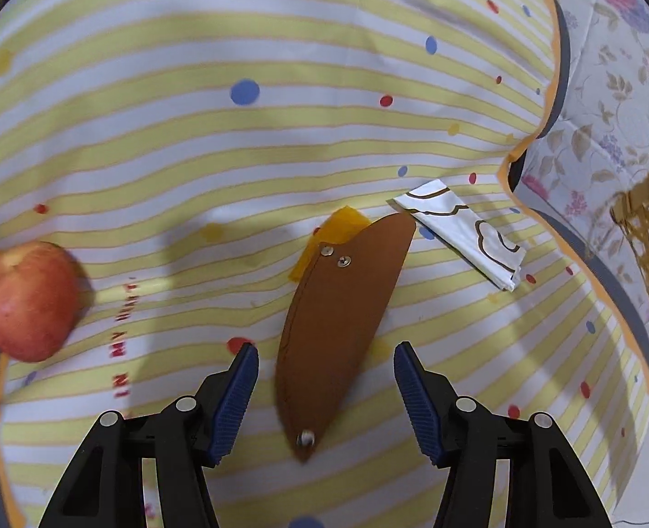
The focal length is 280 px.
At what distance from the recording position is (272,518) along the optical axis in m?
0.075

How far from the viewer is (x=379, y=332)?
0.142 m

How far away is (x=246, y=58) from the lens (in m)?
0.106

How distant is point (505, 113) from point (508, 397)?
0.873 feet

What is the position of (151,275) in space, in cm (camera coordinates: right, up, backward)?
(-12.0, -0.7, -16.9)

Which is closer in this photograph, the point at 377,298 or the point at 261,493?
the point at 261,493

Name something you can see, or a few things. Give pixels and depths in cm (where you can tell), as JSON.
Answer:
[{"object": "striped cloth", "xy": [187, 150], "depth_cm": 12.8}, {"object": "apple", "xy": [27, 300]}]

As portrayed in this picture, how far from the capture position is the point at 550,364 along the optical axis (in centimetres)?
14.6

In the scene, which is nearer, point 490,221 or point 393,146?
point 393,146

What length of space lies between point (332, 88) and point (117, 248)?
16.3 cm

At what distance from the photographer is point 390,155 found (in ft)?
0.685

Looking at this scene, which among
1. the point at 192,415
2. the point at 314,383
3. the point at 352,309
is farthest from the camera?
the point at 352,309

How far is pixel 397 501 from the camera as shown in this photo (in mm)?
85

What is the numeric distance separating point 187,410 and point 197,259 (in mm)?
132

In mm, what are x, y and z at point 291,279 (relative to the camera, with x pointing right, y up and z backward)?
(-21, -10, -179)

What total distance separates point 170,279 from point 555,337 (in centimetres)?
29.6

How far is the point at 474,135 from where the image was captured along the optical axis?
0.231 m

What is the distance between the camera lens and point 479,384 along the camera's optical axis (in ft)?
0.424
